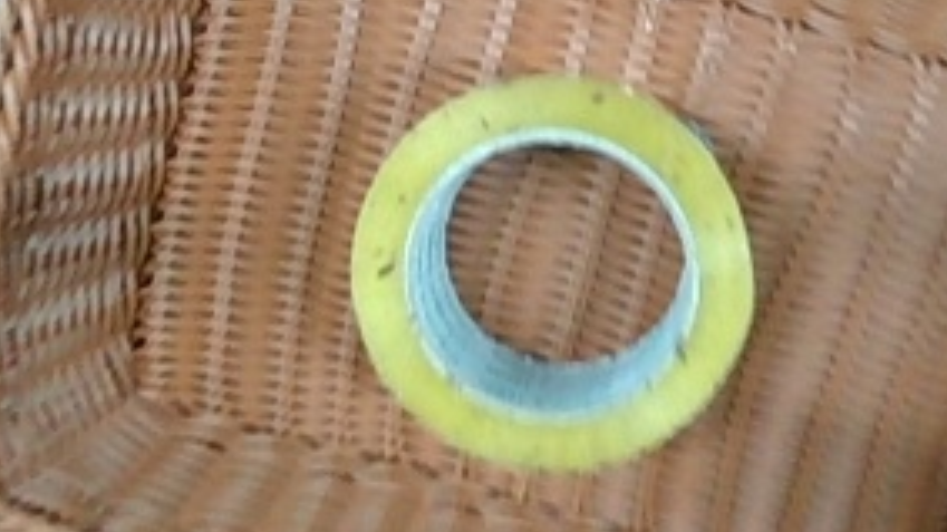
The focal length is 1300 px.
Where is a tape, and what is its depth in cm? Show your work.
Location: (550, 429)
Endpoints: (353, 272), (754, 272)
Size in pixels = 754 − 353 = 401 px
Real size ≈ 11.3 cm
Depth = focal length × real size / size in pixels = 1300 × 11.3 / 401 = 36.6 cm
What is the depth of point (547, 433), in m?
0.371
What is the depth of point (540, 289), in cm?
41.7
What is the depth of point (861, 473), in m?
0.418
